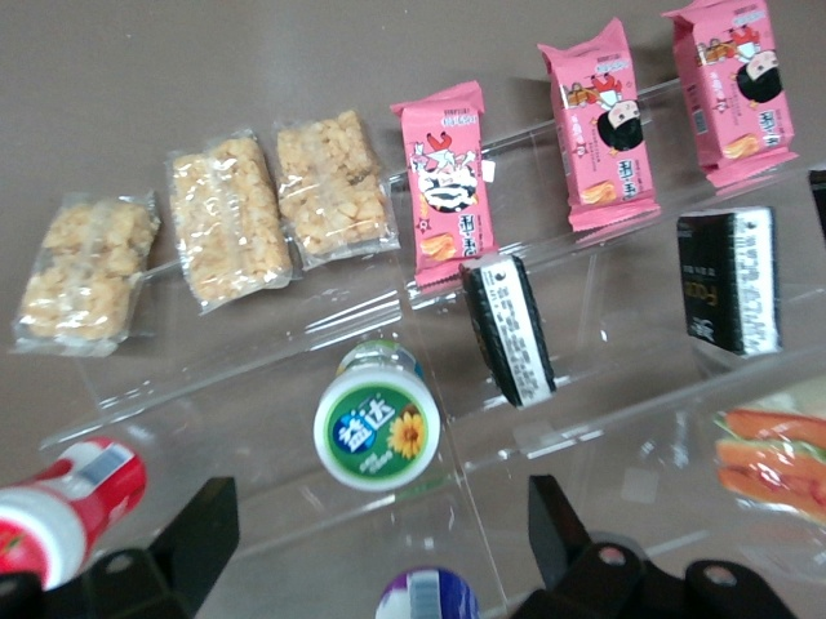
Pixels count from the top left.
> Poking the rice-cracker bags @ column 230, row 235 so it moves toward the image's vertical centre line: right or left side?
Left.
> Trimming one side off the image so that the rice-cracker bags @ column 230, row 235 stays in, which side goes, the left or right?
Right.
